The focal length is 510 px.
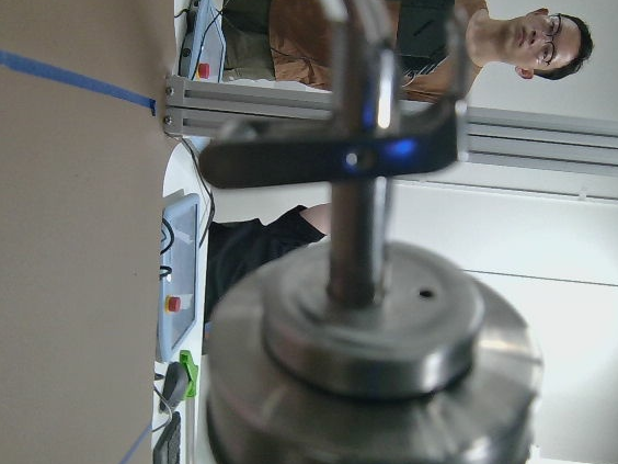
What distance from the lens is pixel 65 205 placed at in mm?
391

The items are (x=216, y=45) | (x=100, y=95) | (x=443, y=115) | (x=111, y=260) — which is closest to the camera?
(x=443, y=115)

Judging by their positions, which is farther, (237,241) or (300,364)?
(237,241)

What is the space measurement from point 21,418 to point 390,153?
35.8 centimetres

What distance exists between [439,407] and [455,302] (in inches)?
1.14

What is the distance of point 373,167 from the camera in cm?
13.1

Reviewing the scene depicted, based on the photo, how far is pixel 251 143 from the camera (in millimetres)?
137

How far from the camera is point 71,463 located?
445 millimetres

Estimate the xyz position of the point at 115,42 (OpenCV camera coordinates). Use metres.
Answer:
(-0.173, -0.170, 0.449)

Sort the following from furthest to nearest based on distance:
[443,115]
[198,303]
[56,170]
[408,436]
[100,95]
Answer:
1. [198,303]
2. [100,95]
3. [56,170]
4. [443,115]
5. [408,436]

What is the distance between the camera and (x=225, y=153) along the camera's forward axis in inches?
5.46

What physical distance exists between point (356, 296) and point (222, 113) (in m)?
0.478

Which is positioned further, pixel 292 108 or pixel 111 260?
pixel 292 108

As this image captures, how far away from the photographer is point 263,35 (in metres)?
1.569

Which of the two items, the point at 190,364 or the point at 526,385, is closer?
the point at 526,385

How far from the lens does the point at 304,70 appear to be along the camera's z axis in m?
1.627

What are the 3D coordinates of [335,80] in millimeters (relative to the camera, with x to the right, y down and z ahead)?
(7, -40, 133)

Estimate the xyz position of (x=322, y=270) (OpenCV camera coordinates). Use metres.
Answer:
(0.004, 0.011, 0.151)

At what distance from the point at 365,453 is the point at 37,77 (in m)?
0.337

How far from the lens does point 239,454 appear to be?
0.122m

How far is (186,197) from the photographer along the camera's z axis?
1.011 meters

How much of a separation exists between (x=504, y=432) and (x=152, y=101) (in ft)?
1.693

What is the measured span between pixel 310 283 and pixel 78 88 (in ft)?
1.094
